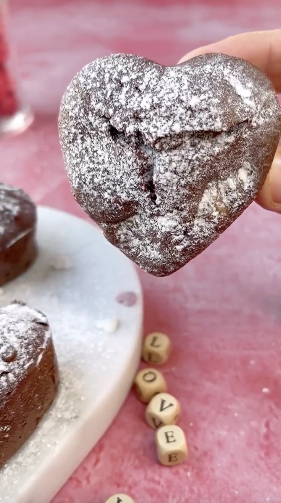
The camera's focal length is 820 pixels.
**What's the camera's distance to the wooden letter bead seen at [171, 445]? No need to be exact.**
I'd say 258mm.

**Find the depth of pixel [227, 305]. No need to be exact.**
313mm.

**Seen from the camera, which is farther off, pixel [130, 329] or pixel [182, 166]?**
The more distant is pixel [130, 329].

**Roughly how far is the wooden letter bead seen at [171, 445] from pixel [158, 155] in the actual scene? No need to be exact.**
About 95mm, straight-line.

